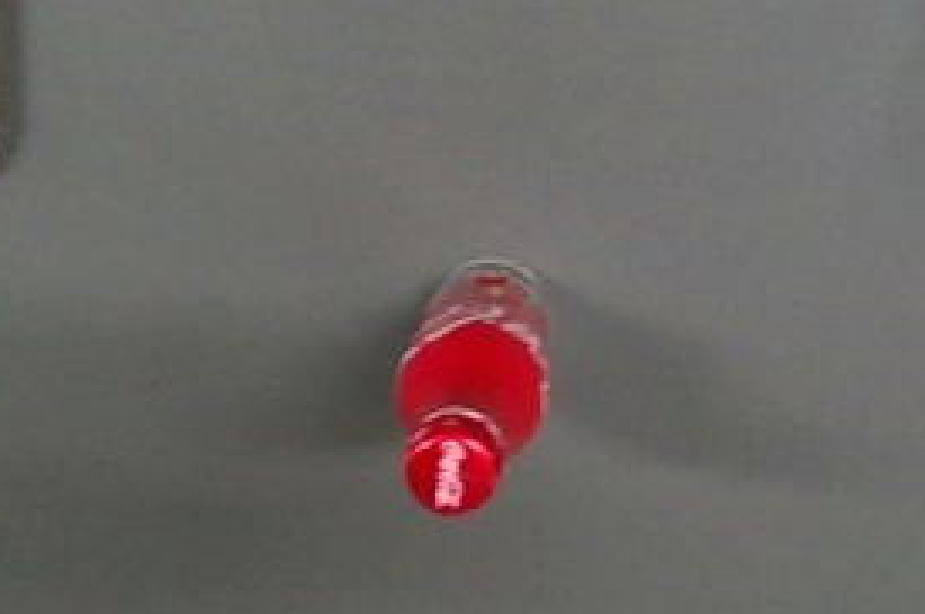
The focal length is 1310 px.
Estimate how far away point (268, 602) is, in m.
0.595
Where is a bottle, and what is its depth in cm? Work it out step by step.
Pixel: (470, 389)
Edge pixels: (396, 387), (548, 387)
Apparent span = 548 - 396 = 152 px
True span: about 5.2 cm
Depth = focal length * true span / apparent span = 1310 * 5.2 / 152 = 44.8 cm
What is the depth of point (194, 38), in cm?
53.3
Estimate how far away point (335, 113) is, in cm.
54.0
